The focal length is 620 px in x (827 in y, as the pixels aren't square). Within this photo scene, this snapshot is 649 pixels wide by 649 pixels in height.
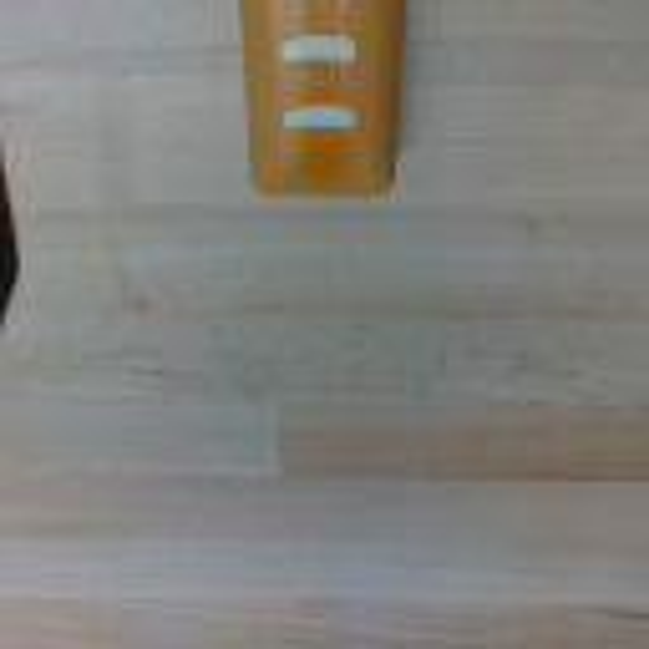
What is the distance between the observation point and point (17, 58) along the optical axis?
19.9 centimetres

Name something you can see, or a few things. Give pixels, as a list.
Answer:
- toast [321,98]

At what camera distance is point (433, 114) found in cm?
20.8

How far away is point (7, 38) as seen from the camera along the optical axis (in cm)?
19.6
